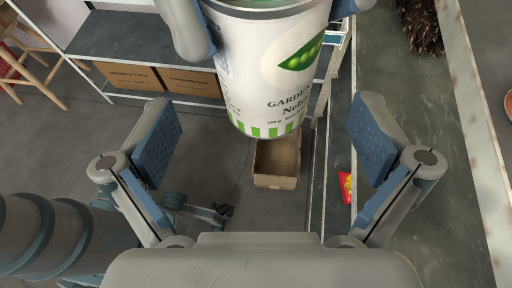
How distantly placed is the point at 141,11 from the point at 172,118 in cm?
142.1

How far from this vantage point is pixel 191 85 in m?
1.227

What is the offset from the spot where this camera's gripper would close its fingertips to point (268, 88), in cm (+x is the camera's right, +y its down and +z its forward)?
(0.2, -0.6, -2.9)

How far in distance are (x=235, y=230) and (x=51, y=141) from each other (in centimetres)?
116.4

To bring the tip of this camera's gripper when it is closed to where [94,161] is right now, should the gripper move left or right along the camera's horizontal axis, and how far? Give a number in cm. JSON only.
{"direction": "left", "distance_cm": 6.8}

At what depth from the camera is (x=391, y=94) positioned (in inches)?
21.34

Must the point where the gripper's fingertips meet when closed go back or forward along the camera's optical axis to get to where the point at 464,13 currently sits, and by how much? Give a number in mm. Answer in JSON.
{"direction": "forward", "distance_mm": 88}

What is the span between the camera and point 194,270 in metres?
0.052

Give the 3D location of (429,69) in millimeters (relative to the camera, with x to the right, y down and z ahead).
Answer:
(410, -176, 567)

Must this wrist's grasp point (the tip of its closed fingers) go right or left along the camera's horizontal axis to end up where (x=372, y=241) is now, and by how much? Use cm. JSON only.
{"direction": "right", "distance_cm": 3.3}

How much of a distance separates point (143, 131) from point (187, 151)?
4.000 ft

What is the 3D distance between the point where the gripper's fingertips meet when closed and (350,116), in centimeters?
4.9

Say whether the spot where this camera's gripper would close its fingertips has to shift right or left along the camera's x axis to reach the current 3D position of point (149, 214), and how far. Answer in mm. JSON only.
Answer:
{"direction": "left", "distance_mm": 38}

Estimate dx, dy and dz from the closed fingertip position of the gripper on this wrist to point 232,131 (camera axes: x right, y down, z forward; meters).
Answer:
(-0.133, -0.051, 1.189)

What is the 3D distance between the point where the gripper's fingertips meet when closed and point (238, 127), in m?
0.023

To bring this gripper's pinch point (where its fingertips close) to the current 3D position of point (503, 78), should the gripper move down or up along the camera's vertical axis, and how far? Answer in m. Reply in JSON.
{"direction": "up", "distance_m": 0.034}

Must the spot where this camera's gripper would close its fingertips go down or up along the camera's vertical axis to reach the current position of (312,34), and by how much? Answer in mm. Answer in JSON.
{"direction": "up", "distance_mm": 22}

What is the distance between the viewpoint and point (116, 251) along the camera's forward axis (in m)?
0.605

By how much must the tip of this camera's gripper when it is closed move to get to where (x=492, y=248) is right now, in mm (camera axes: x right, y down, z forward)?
(153, 87, 23)

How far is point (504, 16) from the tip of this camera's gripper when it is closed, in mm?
258
